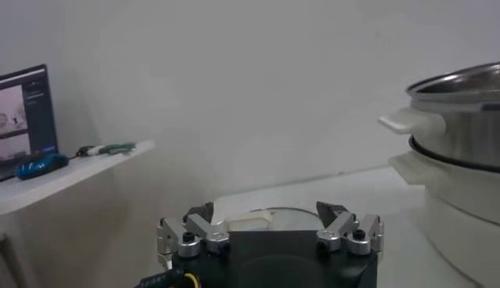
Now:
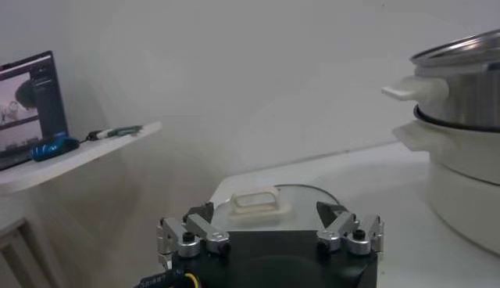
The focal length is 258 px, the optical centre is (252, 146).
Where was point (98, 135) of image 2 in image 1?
[89, 152]
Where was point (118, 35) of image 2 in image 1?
[115, 51]
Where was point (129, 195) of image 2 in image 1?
[118, 212]
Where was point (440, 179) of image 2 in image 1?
[436, 212]
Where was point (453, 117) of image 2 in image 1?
[449, 152]
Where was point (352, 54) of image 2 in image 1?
[347, 78]
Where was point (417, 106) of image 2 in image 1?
[412, 137]
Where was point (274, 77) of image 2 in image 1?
[270, 97]
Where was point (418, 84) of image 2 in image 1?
[415, 118]
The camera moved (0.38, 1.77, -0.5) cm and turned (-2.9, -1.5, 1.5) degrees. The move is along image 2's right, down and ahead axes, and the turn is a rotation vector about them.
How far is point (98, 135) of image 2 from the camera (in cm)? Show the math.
In image 1: (89, 152)
Lens distortion: small
Corrected for the turn = (89, 152) rotated by (2.9, 1.5, -1.5) degrees = (98, 143)
Shift in y = 143 - 135 = 8 px, too small to triangulate
Depth by eye ≈ 59.6 cm
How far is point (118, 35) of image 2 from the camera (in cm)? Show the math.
In image 1: (115, 51)
Lens distortion: small
Corrected for the turn = (115, 51) rotated by (2.9, 1.5, -1.5) degrees = (118, 41)
Shift in y = 41 - 35 = 6 px, too small to triangulate
Depth by eye ≈ 68.9 cm
